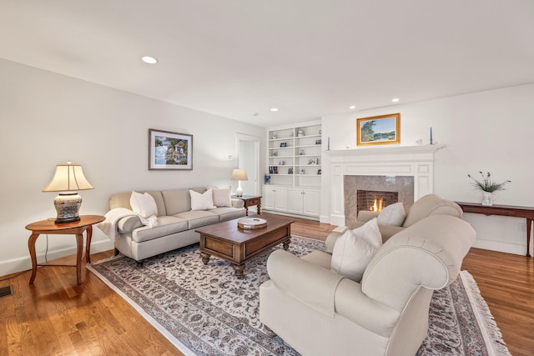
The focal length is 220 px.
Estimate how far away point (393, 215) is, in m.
2.484
